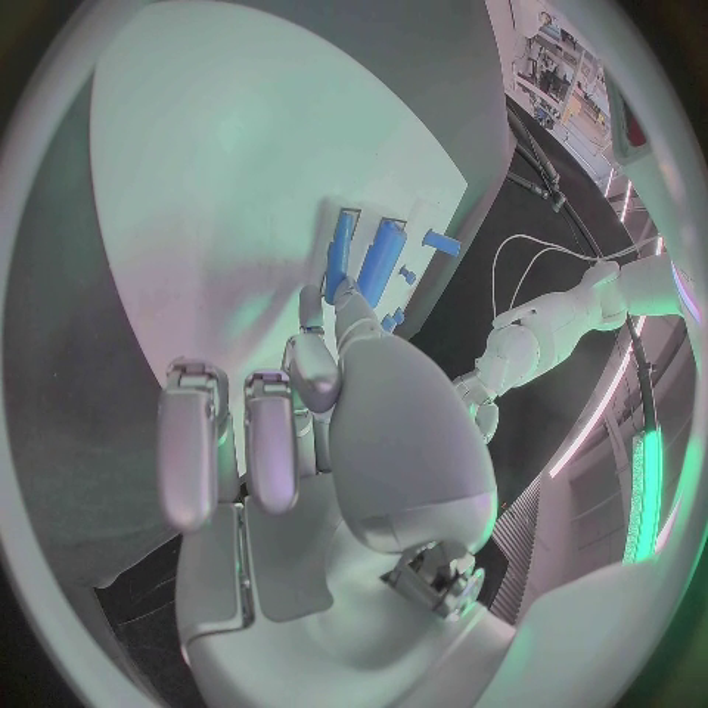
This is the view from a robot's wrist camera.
Which is farther away in this picture, the surface at (x=224, y=323) or the block near (x=381, y=258)?

the block near (x=381, y=258)

Estimate depth: the surface at (x=356, y=157). Give it in centimeters.

9.7cm

What's the z-distance of the surface at (x=449, y=269) from the camera in centimeters?

49.6cm

I need to know which of the surface at (x=239, y=369) and the surface at (x=505, y=344) is farther from the camera.

the surface at (x=505, y=344)

From the camera's point of view, is the surface at (x=323, y=238) more than 10cm away?

yes

Depth reading at the surface at (x=434, y=267) in centimeters?

36.0cm

